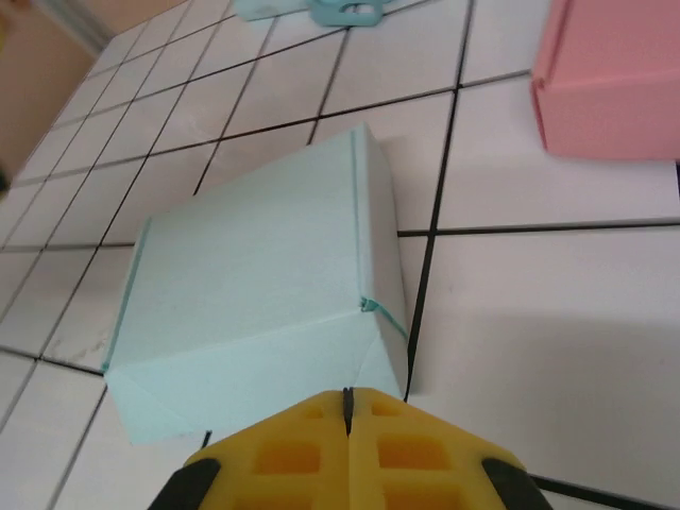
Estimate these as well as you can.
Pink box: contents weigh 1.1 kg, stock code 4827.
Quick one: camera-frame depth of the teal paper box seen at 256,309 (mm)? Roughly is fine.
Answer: 179
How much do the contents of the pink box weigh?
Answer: The contents of the pink box weigh 1.1 kg.
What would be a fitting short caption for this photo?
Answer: Gripper approaching a pale teal box
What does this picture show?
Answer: A yellow gripper is in front of a pale teal box on a white tiled surface, with a pink box and a light blue object further back.
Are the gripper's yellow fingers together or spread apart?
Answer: The yellow fingers are together, with their tips meeting.
